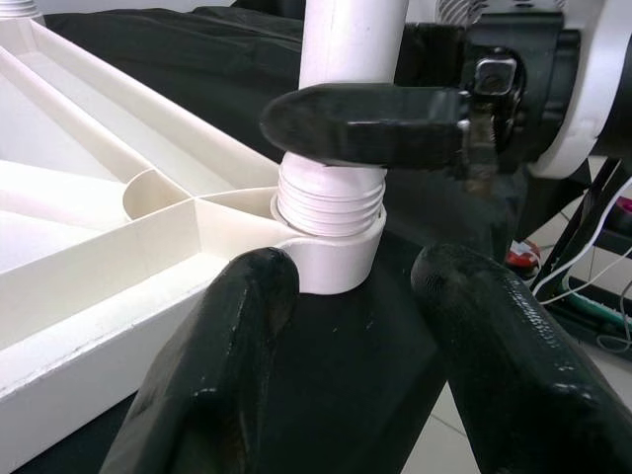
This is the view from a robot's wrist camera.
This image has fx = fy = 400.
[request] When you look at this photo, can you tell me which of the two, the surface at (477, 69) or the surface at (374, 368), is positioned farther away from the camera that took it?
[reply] The surface at (374, 368).
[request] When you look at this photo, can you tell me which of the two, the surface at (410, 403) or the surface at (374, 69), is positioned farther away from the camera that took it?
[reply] The surface at (410, 403).
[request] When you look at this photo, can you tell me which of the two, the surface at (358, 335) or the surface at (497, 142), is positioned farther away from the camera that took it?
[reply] The surface at (358, 335).
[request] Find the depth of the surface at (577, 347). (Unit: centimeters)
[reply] 6.2 cm.
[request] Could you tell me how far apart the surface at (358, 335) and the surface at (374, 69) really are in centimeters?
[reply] 11.3 cm.
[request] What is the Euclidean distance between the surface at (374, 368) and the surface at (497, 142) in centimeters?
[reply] 10.2 cm.
